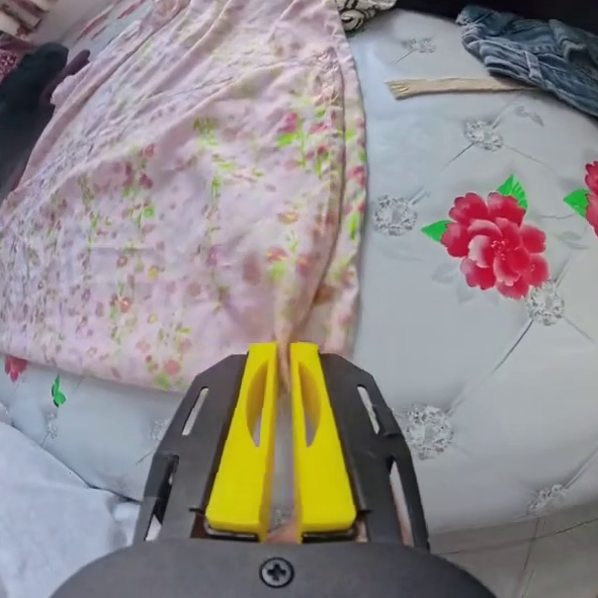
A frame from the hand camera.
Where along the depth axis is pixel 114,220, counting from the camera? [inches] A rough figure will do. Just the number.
10
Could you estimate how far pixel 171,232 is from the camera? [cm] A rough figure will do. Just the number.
23
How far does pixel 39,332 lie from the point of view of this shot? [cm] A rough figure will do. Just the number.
25
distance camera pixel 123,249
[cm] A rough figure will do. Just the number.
24
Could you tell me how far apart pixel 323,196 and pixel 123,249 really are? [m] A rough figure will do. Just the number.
0.19
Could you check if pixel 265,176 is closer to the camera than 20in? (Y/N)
Y
